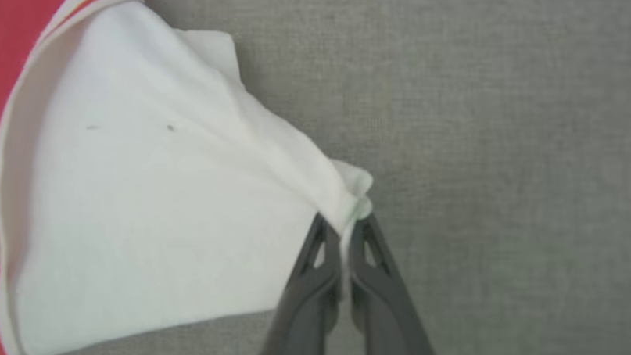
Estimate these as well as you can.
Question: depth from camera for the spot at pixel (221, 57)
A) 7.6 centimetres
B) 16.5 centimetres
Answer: B) 16.5 centimetres

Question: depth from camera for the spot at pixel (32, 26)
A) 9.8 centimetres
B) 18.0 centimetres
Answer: B) 18.0 centimetres

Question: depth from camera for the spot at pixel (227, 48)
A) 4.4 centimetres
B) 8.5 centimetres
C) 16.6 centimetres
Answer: C) 16.6 centimetres

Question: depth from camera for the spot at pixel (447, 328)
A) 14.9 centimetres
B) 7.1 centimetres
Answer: A) 14.9 centimetres

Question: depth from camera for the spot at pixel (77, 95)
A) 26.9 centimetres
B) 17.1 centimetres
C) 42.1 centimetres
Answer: B) 17.1 centimetres

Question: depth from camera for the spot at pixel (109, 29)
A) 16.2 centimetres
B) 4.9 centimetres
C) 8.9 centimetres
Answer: A) 16.2 centimetres

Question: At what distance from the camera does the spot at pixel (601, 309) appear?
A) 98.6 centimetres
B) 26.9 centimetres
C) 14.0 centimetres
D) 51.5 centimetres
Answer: C) 14.0 centimetres

